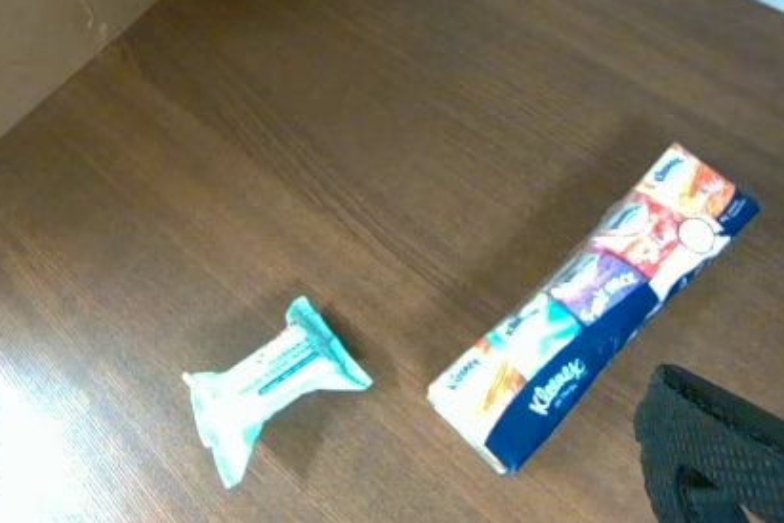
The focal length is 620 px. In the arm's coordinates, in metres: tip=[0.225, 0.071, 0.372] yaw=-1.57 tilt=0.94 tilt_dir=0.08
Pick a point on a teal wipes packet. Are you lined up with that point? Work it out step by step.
Teal wipes packet: pixel (302, 363)
Going straight down, the gripper lands at: (391, 481)
Error right in the image ≈ -0.060 m
Error up in the image ≈ 0.074 m
Image right, in the arm's axes = (cos(yaw), sin(yaw)) = (cos(-1.57), sin(-1.57)) = (0.001, -1.000)
Image up, in the arm's axes = (-sin(yaw), cos(yaw)) = (1.000, 0.001)
Move = error right × image right + error up × image up = -0.060 × (0.001, -1.000) + 0.074 × (1.000, 0.001) = (0.074, 0.060) m
Goal = tip + move = (0.225, 0.071) + (0.074, 0.060) = (0.299, 0.131) m
Distance to move = √(0.074² + 0.060²) = 0.095 m
Lined up (within 0.02 m)? 0.095 ≥ 0.02, so no
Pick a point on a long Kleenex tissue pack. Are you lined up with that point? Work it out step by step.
Long Kleenex tissue pack: pixel (514, 384)
Going straight down, the gripper lands at: (391, 481)
Error right in the image ≈ 0.083 m
Error up in the image ≈ 0.056 m
Image right, in the arm's axes = (cos(yaw), sin(yaw)) = (cos(-1.57), sin(-1.57)) = (0.001, -1.000)
Image up, in the arm's axes = (-sin(yaw), cos(yaw)) = (1.000, 0.001)
Move = error right × image right + error up × image up = 0.083 × (0.001, -1.000) + 0.056 × (1.000, 0.001) = (0.056, -0.083) m
Goal = tip + move = (0.225, 0.071) + (0.056, -0.083) = (0.281, -0.012) m
Distance to move = √(0.056² + (-0.083)²) = 0.100 m
Lined up (within 0.02 m)? 0.100 ≥ 0.02, so no
